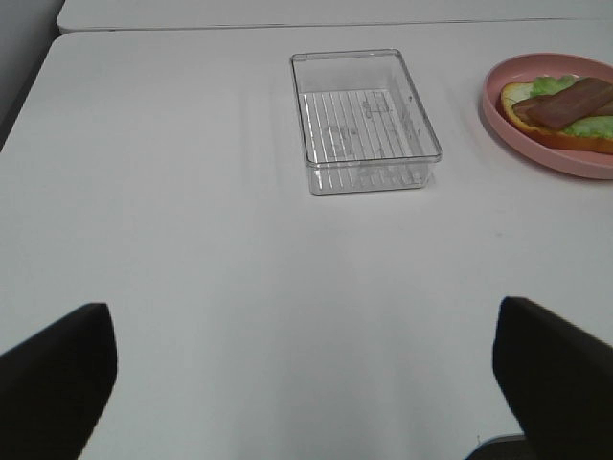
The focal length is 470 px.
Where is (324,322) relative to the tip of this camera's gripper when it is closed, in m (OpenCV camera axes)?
(0.016, 0.062, 0.271)

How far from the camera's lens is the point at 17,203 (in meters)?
0.469

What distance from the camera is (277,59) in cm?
64.2

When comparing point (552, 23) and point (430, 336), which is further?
point (552, 23)

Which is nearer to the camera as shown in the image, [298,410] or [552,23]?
[298,410]

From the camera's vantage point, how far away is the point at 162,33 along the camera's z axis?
2.228 ft

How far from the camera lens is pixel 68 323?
0.102 metres

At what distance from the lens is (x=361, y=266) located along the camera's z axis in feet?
1.407

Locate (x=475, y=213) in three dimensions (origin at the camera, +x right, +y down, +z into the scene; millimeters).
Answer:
(171, 4, 473)

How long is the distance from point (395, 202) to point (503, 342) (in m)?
0.368

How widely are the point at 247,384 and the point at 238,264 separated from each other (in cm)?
11.0

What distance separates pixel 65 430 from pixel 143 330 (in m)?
0.304

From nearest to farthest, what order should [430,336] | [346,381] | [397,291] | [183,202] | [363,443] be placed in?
[363,443], [346,381], [430,336], [397,291], [183,202]

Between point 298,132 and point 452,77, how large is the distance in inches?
9.12

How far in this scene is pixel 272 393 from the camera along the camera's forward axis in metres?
0.354

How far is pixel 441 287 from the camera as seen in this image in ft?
1.369

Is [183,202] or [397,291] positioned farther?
[183,202]

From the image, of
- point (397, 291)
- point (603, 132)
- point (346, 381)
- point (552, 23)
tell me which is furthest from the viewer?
point (552, 23)

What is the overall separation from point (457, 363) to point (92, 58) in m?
0.575

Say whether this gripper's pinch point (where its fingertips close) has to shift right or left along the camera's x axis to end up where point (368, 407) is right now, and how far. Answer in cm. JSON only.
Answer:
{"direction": "right", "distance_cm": 4.7}

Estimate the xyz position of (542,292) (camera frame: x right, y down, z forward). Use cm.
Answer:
(20.7, 7.3, 41.5)

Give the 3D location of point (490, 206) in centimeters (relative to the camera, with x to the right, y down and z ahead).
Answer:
(18.8, -0.2, 48.0)

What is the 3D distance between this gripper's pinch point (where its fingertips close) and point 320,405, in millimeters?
255

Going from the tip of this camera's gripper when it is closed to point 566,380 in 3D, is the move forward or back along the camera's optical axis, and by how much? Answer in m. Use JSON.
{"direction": "back", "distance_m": 0.028}

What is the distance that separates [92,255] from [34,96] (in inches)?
10.58

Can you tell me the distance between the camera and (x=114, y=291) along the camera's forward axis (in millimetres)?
407

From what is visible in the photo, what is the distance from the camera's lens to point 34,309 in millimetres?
395
